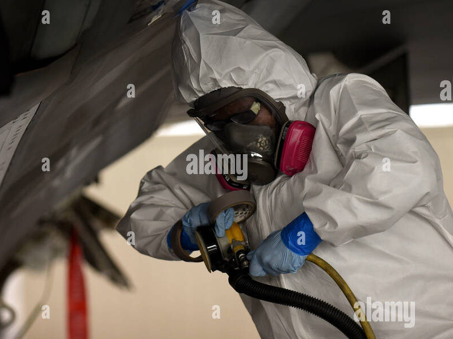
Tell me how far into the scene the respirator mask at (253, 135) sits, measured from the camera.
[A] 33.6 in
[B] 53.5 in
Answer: [B]
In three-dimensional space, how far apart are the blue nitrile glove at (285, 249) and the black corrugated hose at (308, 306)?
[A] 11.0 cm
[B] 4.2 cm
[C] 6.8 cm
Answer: [A]
